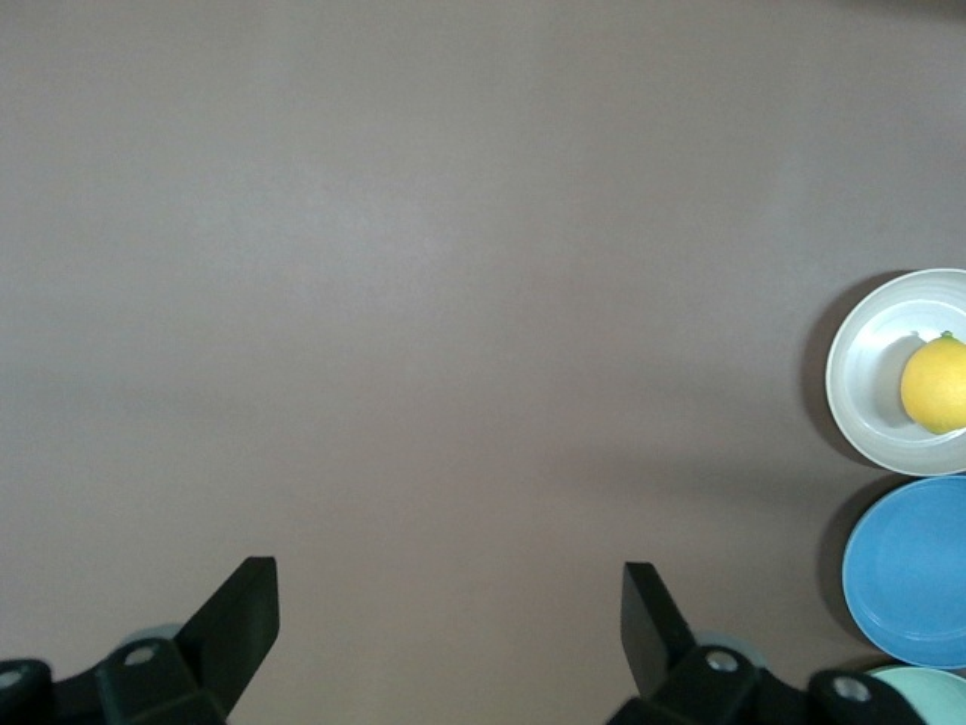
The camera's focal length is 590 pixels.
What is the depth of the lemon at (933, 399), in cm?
54.5
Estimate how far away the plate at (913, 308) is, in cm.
57.2
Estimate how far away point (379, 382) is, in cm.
61.0
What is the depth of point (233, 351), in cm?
61.6
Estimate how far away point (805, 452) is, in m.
0.59
